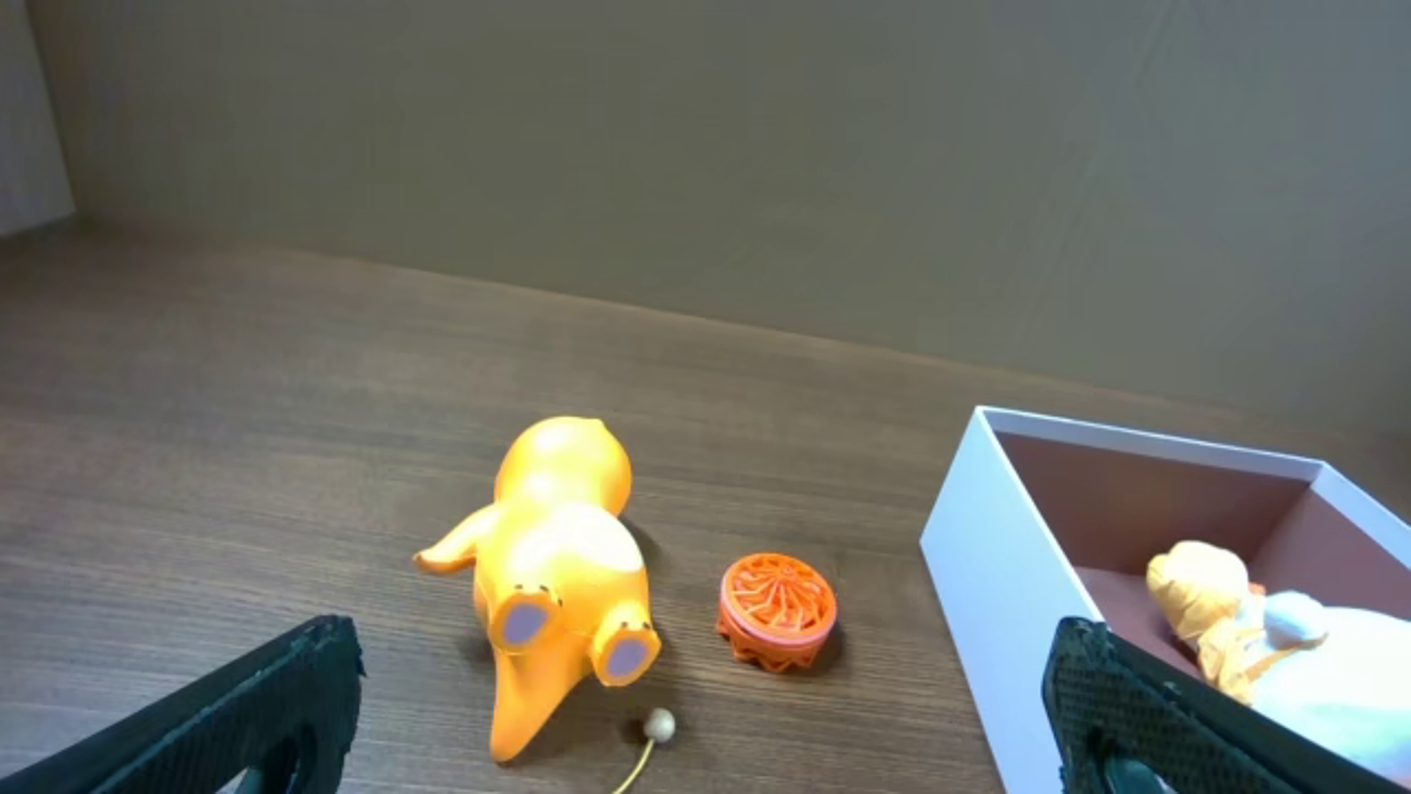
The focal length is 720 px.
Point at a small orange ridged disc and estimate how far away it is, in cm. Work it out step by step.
Pixel: (777, 620)
Opposite edges: (722, 593), (830, 632)
Apparent span = sqrt((830 - 722)^2 + (632 - 593)^2) = 115 px
Actual span: about 4.9 cm
Depth = focal length * actual span / apparent span = 720 * 4.9 / 115 = 30.7 cm
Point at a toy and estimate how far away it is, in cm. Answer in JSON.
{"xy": [545, 543], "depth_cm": 25.2}
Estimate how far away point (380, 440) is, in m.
0.402
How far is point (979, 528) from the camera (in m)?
0.329
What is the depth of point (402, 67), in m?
0.540
